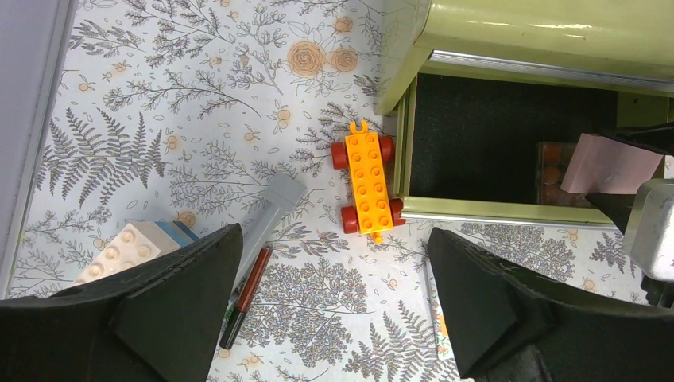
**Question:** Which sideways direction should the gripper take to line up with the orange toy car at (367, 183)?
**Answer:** right

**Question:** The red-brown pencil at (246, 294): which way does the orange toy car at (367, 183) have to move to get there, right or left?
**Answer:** left

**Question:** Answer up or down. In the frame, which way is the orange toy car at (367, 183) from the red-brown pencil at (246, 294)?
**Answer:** up

